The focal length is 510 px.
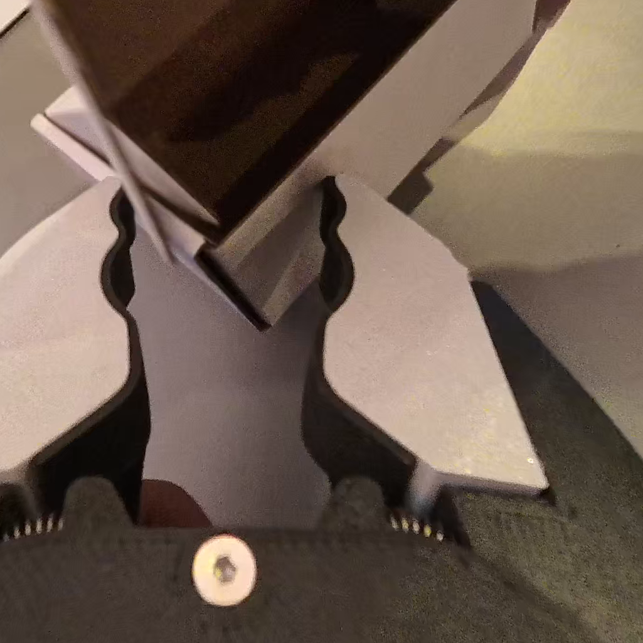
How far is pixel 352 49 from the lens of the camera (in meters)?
0.173

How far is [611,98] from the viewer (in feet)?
0.798

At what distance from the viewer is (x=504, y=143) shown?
23.2cm

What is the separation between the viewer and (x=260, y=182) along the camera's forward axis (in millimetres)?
161

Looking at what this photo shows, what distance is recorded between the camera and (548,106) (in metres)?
0.239

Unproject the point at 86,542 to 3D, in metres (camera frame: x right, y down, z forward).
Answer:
(-0.025, 0.022, 0.053)

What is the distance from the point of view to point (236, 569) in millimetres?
56

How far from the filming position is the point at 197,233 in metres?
0.118

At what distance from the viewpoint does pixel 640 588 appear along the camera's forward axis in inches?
2.54
